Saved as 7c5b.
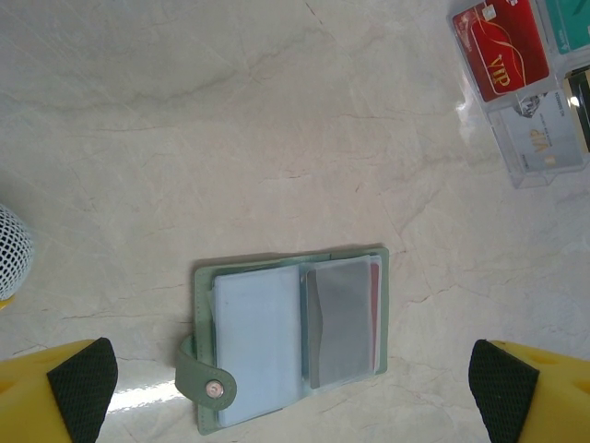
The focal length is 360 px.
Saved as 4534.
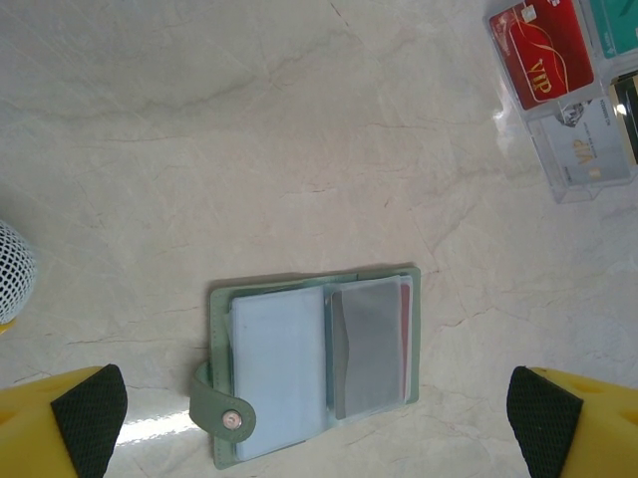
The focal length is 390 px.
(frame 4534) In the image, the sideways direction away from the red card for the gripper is left.
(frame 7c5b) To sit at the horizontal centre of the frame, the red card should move left.
